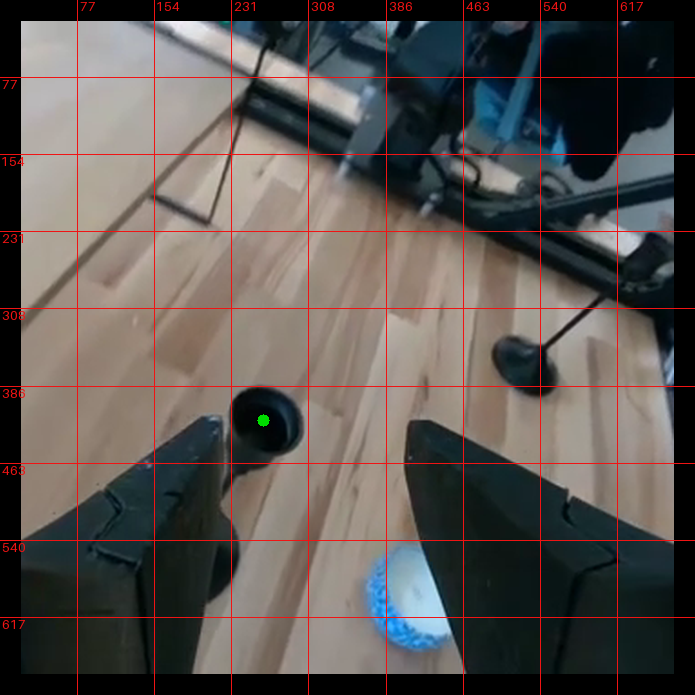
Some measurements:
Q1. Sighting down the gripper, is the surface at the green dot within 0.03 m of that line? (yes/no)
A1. no

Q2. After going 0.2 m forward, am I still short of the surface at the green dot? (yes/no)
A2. no

